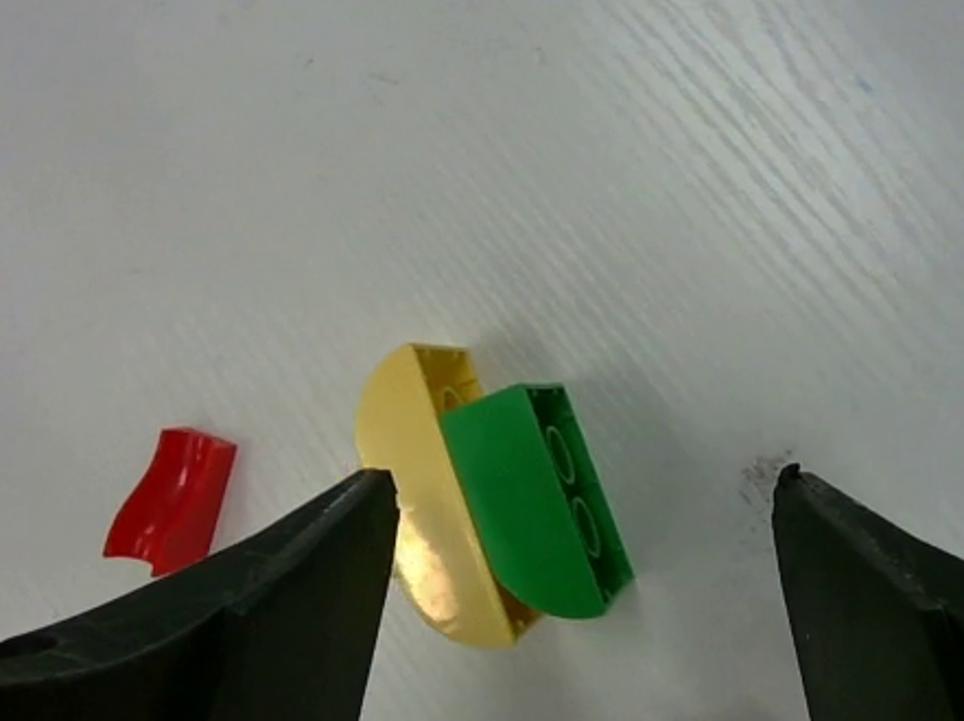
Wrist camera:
### Give a pixel on a yellow half-round brick, and its distance along the optical axis in cm.
(x=414, y=481), 17.2 centimeters

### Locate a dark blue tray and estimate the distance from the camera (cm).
Can't see any dark blue tray

### Where does the green brick at (x=534, y=503) sit laterally compared with the fingertips? [cm]
Left: 0.9 centimeters

